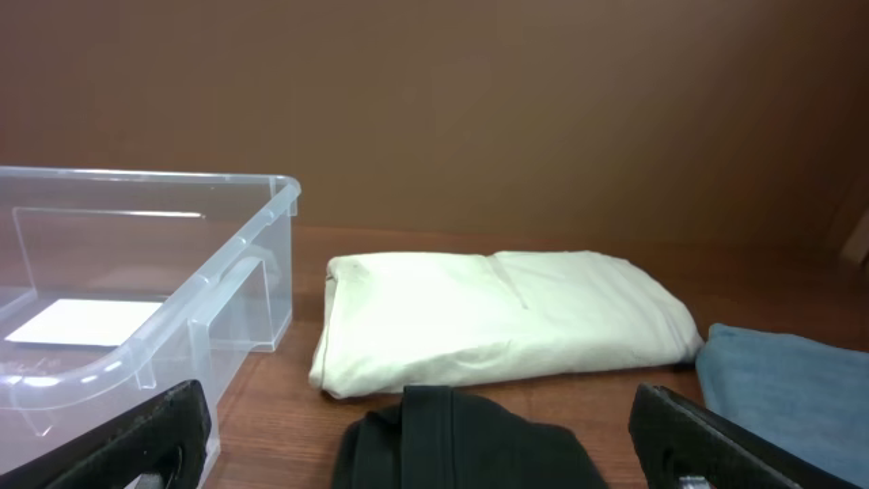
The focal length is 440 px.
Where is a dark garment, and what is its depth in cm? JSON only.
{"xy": [441, 442], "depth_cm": 25.0}
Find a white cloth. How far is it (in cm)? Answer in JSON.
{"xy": [444, 319], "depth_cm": 37.0}
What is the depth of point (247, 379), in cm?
35.5
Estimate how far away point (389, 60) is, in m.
0.537
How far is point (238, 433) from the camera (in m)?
0.307
